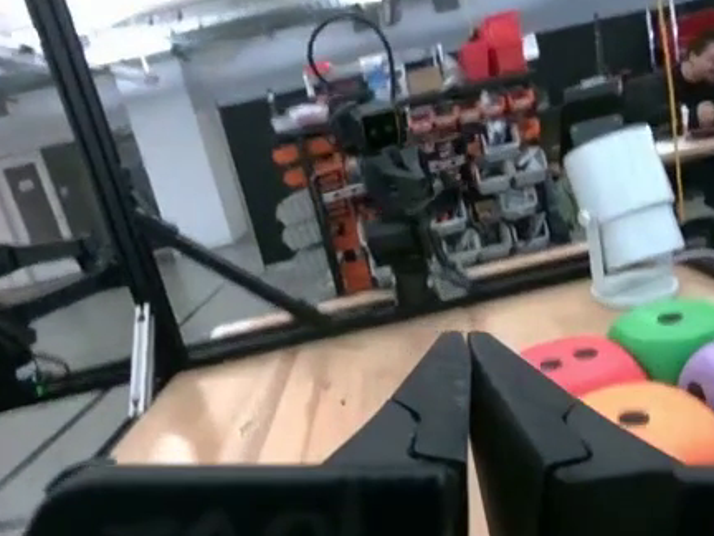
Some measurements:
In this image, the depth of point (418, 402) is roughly 74 mm.
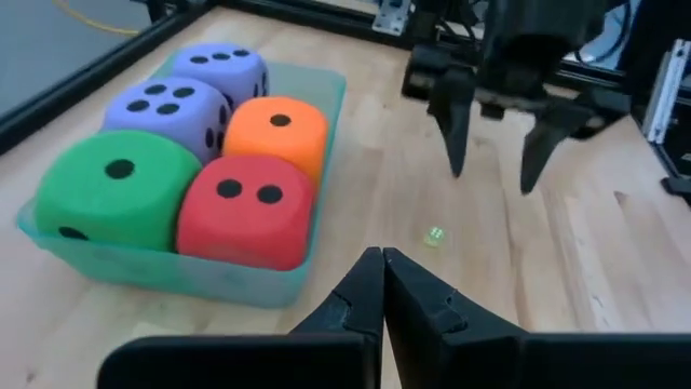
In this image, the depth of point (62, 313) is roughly 237 mm.
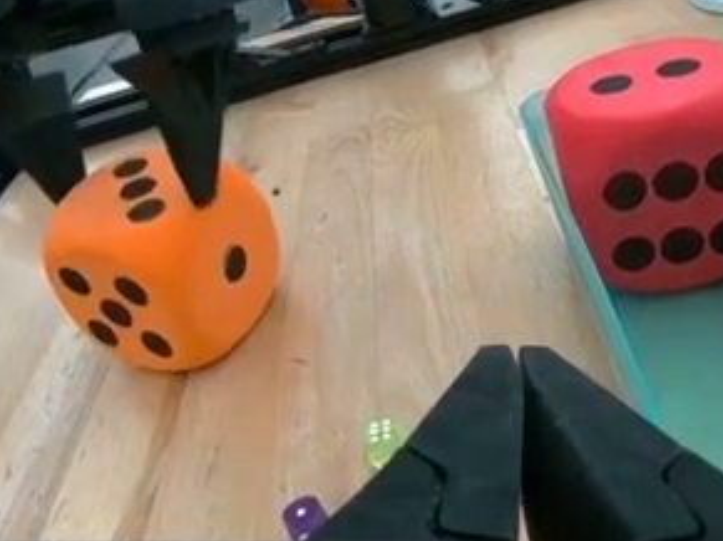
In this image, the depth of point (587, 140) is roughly 294 mm.
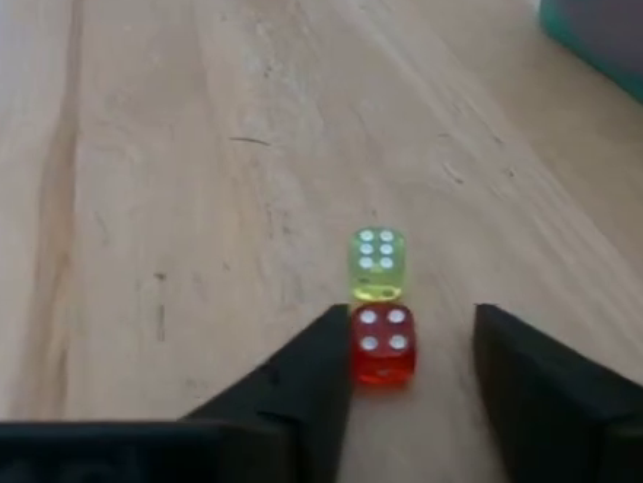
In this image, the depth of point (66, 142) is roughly 169 mm.
